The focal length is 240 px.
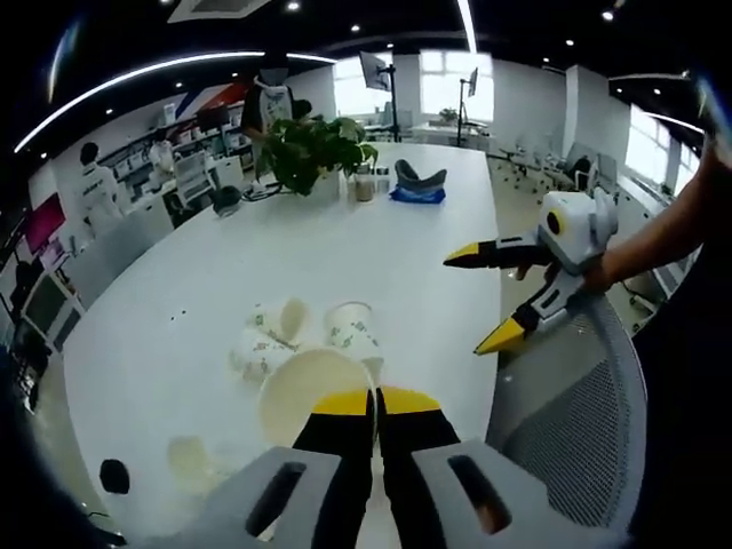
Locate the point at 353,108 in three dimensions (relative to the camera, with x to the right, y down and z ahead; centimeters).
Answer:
(-38.9, -365.1, 441.4)

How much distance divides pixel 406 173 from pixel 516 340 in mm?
685

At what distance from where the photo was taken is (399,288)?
1.458 ft

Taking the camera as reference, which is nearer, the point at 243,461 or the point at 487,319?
the point at 243,461

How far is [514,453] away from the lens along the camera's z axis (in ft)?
0.64

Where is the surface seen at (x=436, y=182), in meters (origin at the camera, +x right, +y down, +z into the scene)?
(0.200, -0.284, 0.694)

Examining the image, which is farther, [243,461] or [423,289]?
[423,289]

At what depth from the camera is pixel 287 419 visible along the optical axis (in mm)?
112

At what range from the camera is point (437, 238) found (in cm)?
57.3

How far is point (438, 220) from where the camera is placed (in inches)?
25.47

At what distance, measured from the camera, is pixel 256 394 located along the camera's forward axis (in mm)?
289

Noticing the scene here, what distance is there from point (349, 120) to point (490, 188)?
1.988ft

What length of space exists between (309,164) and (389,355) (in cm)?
58.3

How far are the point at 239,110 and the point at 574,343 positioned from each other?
6.07 metres

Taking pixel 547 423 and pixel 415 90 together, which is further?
pixel 415 90

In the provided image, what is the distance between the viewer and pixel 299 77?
4.32m

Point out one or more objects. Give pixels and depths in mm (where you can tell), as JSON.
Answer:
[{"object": "held cup", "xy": [351, 326], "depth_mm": 305}, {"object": "potted plant", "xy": [309, 148], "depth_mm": 622}, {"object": "white table", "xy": [378, 247], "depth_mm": 554}, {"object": "grey mesh chair", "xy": [571, 422]}, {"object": "white paper cup", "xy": [303, 388], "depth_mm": 124}]

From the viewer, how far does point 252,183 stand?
3.281ft
